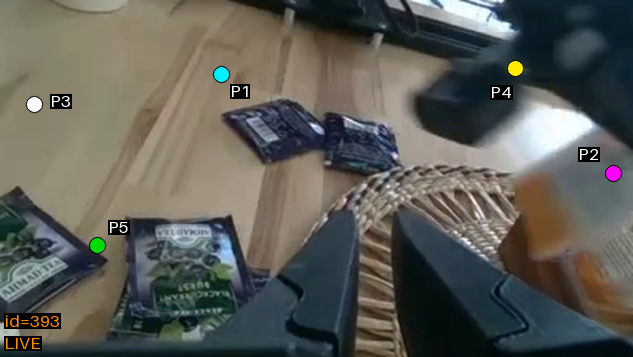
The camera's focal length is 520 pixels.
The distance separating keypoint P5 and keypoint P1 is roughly 22.0 cm.
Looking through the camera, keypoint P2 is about 27.0 cm away.
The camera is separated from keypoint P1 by 46.9 cm.
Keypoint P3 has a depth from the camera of 37.3 cm.
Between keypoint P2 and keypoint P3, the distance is 37.6 cm.
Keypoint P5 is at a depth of 29.6 cm.
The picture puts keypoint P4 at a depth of 21.6 cm.
